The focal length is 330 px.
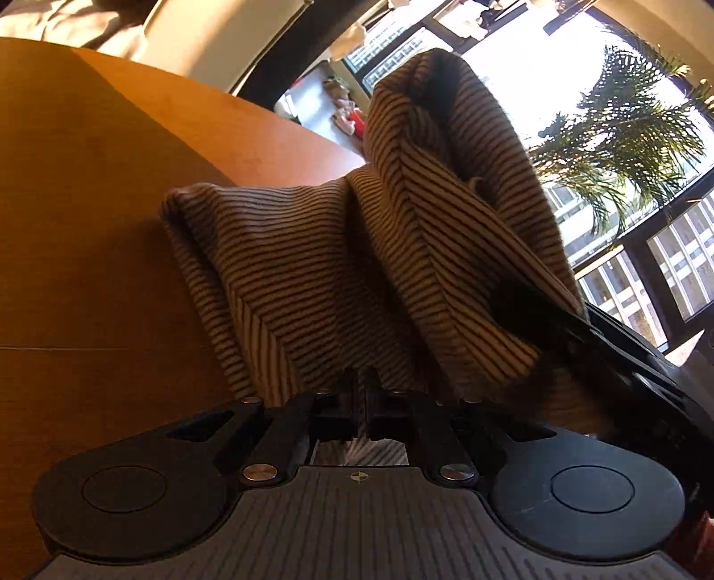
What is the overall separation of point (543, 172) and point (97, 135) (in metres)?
1.882

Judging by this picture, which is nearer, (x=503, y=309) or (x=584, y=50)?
(x=503, y=309)

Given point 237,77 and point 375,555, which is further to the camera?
point 237,77

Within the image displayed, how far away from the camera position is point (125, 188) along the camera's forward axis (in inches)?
5.80

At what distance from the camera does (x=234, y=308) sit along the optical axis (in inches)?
5.39

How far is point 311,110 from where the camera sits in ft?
6.668

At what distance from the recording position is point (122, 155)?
0.154m

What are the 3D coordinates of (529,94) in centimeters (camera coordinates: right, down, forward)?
(122.2, -142.7, 183.5)

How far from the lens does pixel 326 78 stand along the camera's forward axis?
270.5 cm

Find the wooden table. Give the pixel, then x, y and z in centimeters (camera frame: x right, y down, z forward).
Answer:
(89, 223), at (-13.2, -3.5, 12.3)

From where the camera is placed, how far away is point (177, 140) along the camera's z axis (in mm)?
196

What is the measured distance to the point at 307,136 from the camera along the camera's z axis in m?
0.354

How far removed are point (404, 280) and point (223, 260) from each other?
0.263 ft

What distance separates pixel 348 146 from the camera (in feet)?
6.829

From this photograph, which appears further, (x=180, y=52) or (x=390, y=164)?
(x=180, y=52)

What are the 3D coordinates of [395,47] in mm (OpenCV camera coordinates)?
(371, -2401, 2591)

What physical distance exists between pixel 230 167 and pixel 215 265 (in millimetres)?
119

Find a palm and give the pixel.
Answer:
[625,134]

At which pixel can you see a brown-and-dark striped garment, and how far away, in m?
[313,277], 0.145 m

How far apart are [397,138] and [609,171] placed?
75.42 inches
